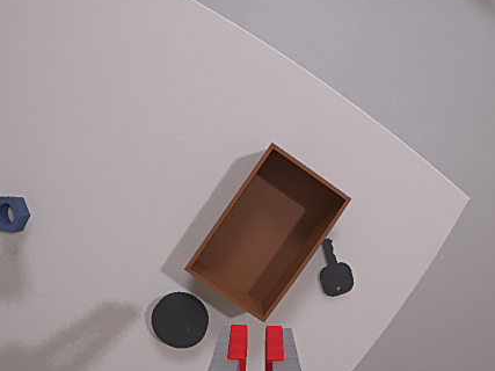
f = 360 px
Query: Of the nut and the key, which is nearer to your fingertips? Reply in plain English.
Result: Pretty sure it's the key.
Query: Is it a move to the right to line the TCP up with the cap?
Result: no
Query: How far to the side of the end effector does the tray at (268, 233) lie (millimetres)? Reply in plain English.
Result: Maybe 6 mm to the right.
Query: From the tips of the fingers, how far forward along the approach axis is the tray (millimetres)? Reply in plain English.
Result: 152 mm.
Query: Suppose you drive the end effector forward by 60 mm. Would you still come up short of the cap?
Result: yes
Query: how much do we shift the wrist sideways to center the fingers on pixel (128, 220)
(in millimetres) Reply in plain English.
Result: Approximately 114 mm to the left.
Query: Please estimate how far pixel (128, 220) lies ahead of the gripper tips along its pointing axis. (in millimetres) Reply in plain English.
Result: 154 mm more.
